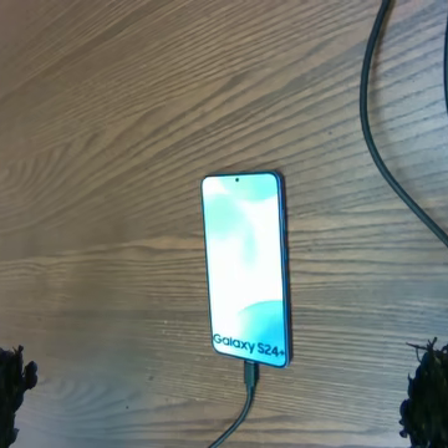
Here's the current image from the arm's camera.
Operator: The phone @ (243, 197): how far in front of the fingers, along the direction the hand points? [meters] No need to be exact. Reply in plain English.
Robot: 0.23 metres more.
Operator: The phone @ (243, 197) is on the left or the right of the end effector? Reply in plain English.
Robot: My answer: right.
